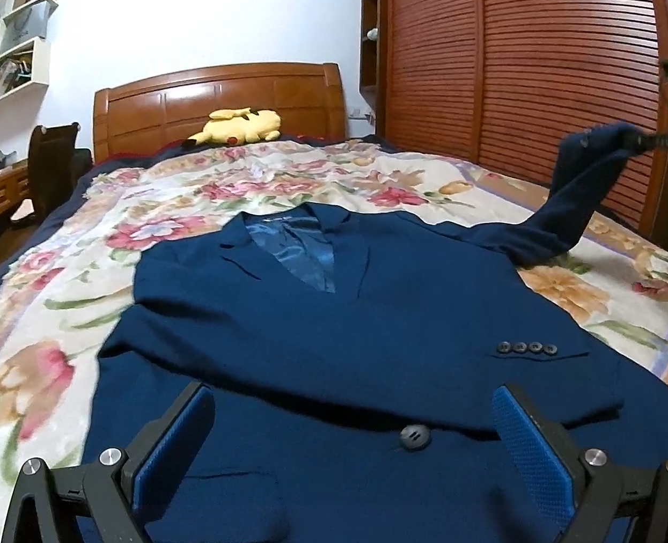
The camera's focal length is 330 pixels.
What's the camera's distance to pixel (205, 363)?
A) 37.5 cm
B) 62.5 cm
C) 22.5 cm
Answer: C
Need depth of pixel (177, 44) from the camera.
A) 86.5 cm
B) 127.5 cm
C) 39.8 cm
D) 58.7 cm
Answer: B
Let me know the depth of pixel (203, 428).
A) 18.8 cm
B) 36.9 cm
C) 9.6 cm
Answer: C
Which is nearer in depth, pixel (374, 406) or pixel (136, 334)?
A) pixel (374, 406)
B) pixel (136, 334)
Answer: A
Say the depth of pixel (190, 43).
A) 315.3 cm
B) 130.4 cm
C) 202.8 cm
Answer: B
